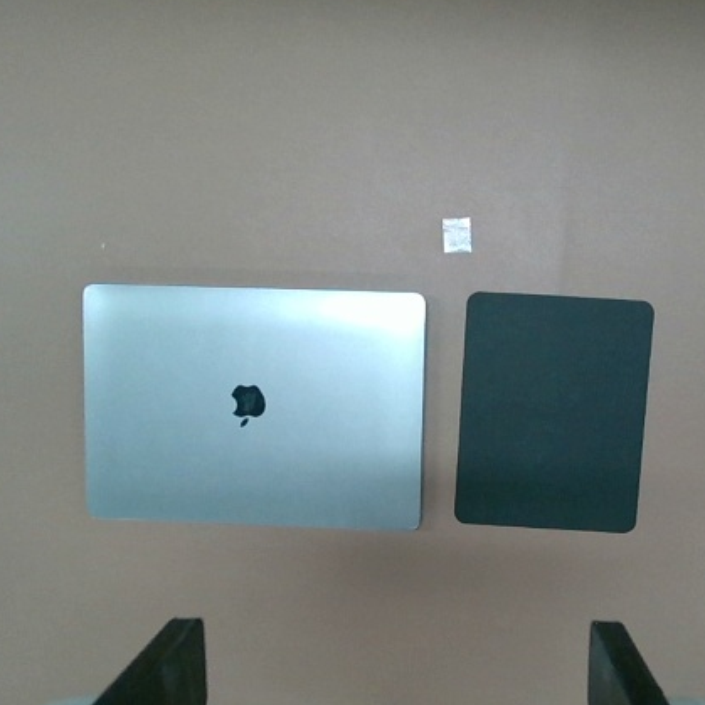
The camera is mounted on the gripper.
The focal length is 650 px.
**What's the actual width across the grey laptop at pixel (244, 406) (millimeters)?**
209 mm

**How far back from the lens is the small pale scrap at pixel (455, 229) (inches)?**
22.4 in

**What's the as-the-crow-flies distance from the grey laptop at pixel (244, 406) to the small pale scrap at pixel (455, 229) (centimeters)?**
24.2 cm

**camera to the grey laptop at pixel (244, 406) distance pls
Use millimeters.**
579 mm

